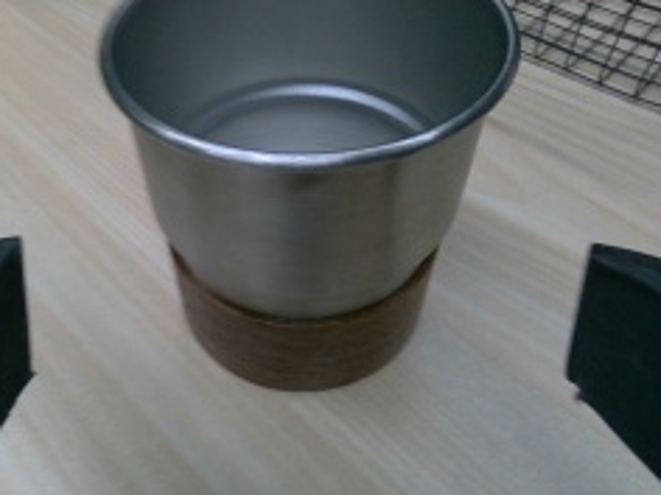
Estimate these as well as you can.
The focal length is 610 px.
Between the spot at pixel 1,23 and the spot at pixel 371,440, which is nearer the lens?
The spot at pixel 371,440.

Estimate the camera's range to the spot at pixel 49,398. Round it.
Roughly 15 centimetres.

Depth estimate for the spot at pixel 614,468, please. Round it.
Roughly 15 centimetres.

